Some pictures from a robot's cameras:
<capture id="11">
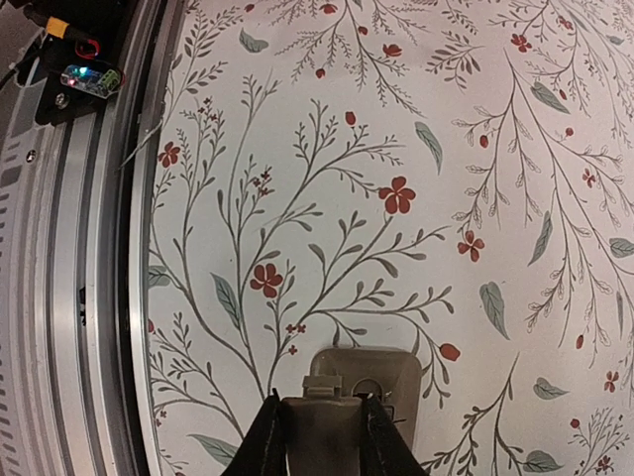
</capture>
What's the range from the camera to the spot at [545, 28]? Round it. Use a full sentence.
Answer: By my estimate, the spot at [545, 28] is 19 centimetres from the camera.
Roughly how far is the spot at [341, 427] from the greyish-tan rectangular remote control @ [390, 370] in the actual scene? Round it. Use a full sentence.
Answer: The vector from the spot at [341, 427] to the greyish-tan rectangular remote control @ [390, 370] has a length of 6 centimetres.
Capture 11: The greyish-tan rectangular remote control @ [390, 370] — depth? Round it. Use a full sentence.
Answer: From where the picture was taken, the greyish-tan rectangular remote control @ [390, 370] is about 13 centimetres away.
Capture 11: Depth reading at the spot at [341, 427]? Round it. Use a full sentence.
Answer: The spot at [341, 427] appears at a camera distance of 7 centimetres.
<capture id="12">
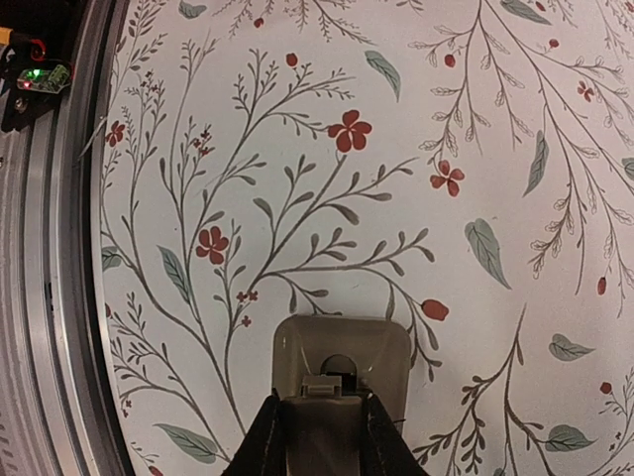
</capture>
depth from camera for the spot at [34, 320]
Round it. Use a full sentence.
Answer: The spot at [34, 320] has a depth from the camera of 15 centimetres.
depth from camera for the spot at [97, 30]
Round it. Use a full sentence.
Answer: The camera sees the spot at [97, 30] at a depth of 19 centimetres.
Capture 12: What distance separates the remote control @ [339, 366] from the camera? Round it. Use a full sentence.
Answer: The scene depth at the remote control @ [339, 366] is 11 centimetres.
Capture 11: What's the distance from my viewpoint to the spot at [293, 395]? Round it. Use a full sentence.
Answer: The scene depth at the spot at [293, 395] is 15 centimetres.
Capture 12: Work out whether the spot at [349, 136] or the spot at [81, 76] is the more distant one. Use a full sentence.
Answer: Between the spot at [349, 136] and the spot at [81, 76], the object deeper in the scene is the spot at [81, 76].
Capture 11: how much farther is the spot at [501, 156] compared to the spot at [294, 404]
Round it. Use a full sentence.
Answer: The distance from the camera to the spot at [501, 156] exceeds that to the spot at [294, 404] by 9 centimetres.
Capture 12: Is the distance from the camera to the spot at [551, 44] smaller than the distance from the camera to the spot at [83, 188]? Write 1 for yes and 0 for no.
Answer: 1
